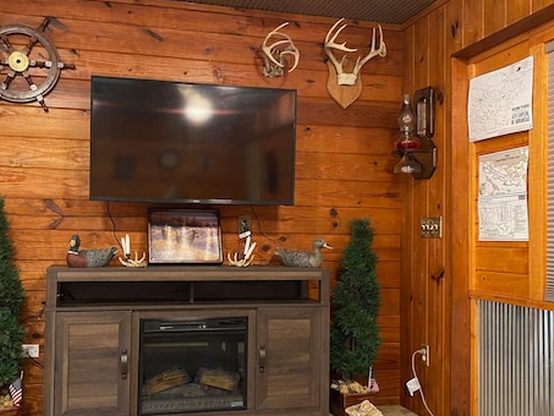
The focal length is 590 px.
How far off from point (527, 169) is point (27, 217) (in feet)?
8.72

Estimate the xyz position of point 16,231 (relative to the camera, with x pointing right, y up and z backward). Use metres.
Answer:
(-1.47, -0.13, -3.25)

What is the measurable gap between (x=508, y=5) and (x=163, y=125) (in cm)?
186

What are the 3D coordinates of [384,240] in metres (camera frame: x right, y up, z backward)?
(0.70, -0.21, -3.90)

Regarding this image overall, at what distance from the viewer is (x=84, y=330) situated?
2.92m

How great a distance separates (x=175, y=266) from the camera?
3.31m

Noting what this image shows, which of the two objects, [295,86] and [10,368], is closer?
[10,368]

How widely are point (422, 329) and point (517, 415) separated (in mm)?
798

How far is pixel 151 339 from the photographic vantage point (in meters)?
3.04

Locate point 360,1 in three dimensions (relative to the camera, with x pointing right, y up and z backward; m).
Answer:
(0.49, 1.23, -3.60)

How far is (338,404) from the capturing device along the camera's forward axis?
3.49m

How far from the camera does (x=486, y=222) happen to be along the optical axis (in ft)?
10.6

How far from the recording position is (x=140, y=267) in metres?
3.11

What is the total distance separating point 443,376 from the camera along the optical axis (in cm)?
341

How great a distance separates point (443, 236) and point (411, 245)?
1.18ft

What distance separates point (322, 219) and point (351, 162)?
425 millimetres

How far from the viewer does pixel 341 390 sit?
347 cm

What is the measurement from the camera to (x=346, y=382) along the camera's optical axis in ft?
11.5

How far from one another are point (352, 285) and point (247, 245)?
0.67 metres

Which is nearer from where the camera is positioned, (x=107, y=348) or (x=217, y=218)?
(x=107, y=348)

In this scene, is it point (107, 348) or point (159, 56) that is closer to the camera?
point (107, 348)
